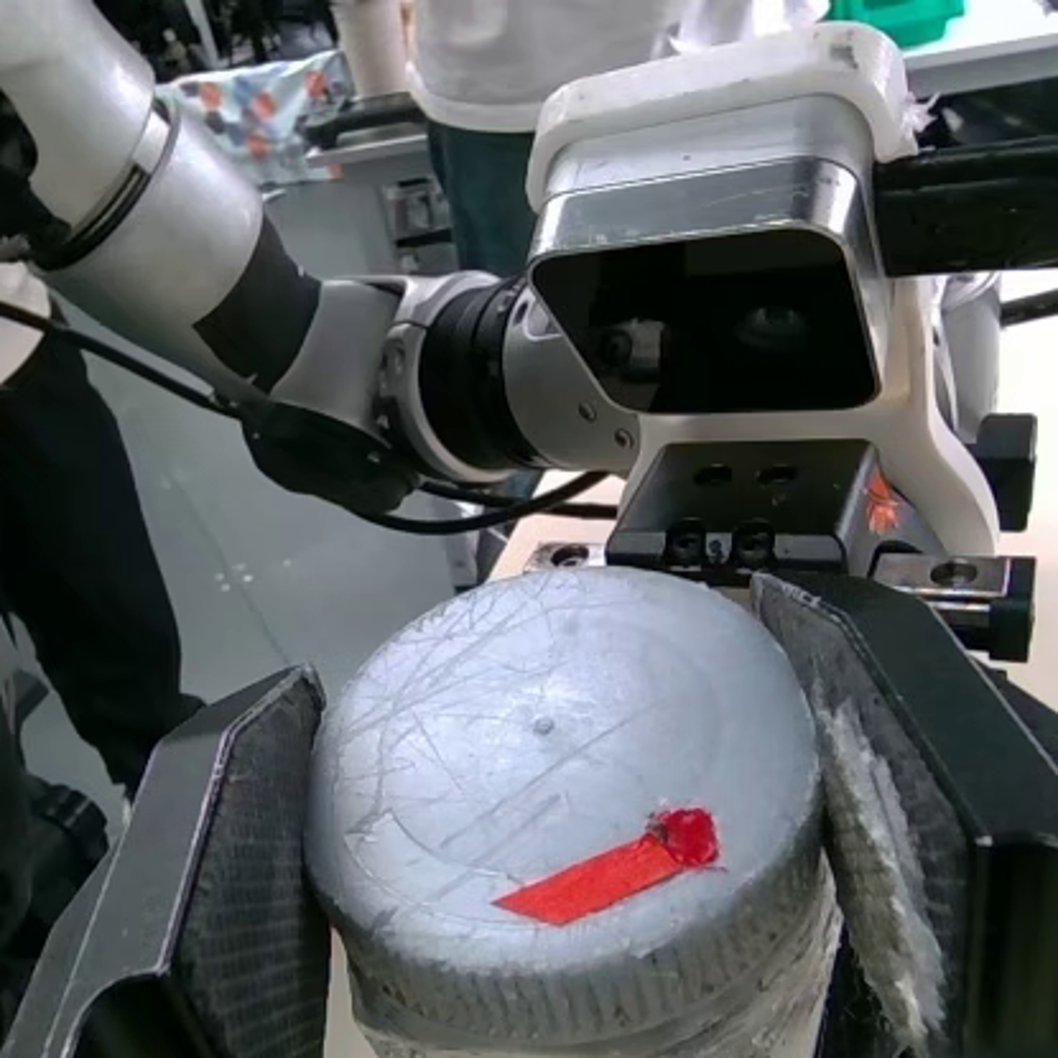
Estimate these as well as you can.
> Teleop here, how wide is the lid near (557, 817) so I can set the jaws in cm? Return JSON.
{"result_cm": 4.1}
